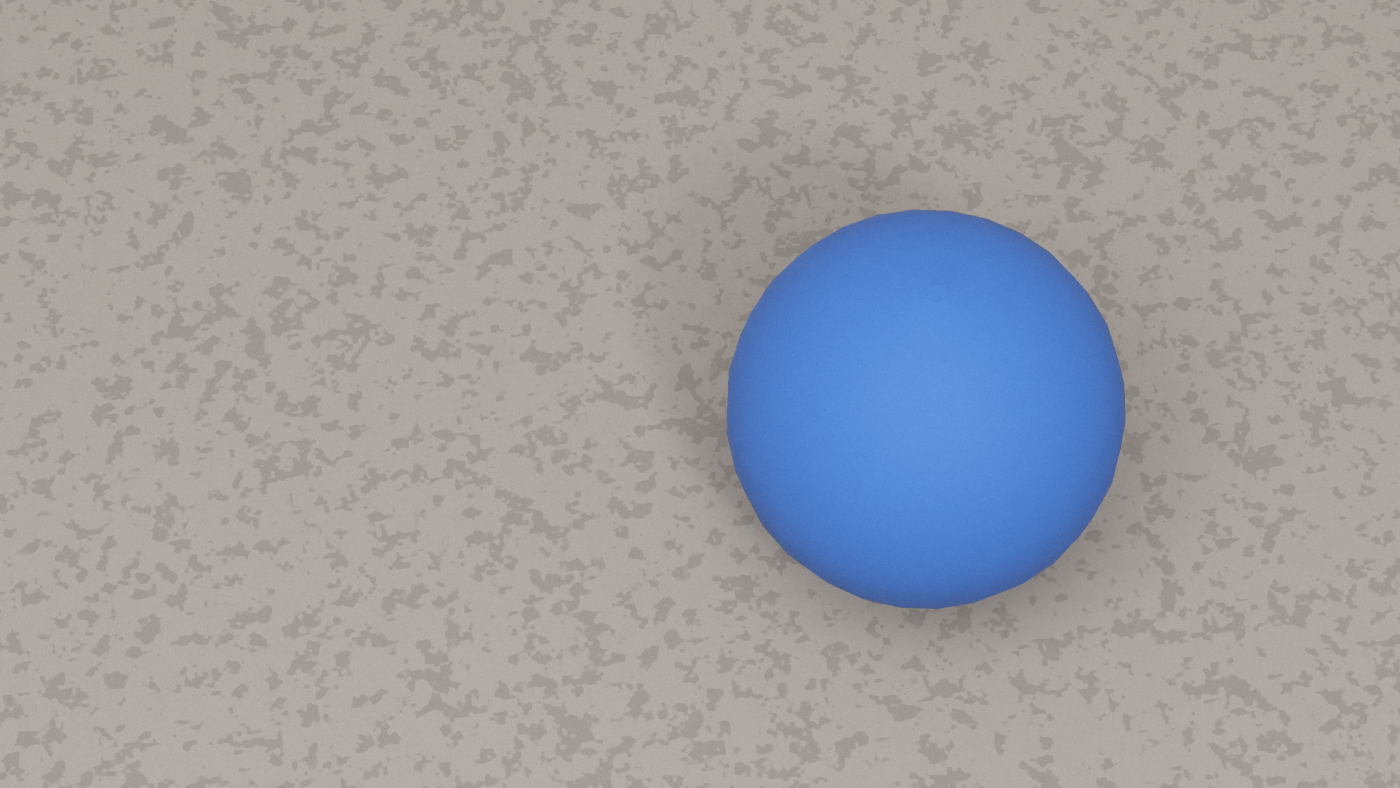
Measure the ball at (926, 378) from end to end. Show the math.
Physical size ≈ 5.6 cm
Edges: (926, 210), (926, 608)
Size in pixels = 608 - 210 = 398 px
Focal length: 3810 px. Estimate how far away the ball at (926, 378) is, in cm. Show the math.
Distance = focal length * physical size / size in pixels = 3810 * 5.6 / 398 = 53.6 cm
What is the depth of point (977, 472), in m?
0.517
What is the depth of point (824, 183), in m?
0.601
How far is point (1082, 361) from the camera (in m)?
0.525
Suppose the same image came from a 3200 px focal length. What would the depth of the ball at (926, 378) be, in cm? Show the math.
Distance = focal length * physical size / size in pixels = 3200 * 5.6 / 398 = 45.0 cm
